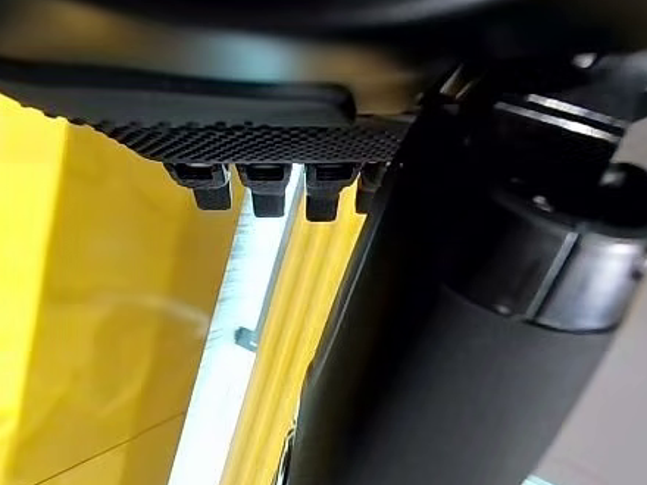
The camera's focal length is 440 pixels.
Q1. Quick one: depth of pixel (13, 327)? Report lengths in mm. Digits only.
A1. 472

Q2. Estimate how far from the lens pixel (97, 6) is. Report lengths in mm. Digits only.
A2. 47

Q3. how far away is pixel (565, 294) from pixel (141, 338)
Report lengths in mm. Digits only.
A3. 717

Q4. Nearer to camera: pixel (565, 294), or pixel (290, 143)?
A4. pixel (565, 294)

Q5. Distance of pixel (141, 338) from the lens? Report lengths in mm. Digits only.
A5. 681

Q6. How far does pixel (25, 99) lie from the point of view of this shot? Report lengths in mm. Digits only.
A6. 63

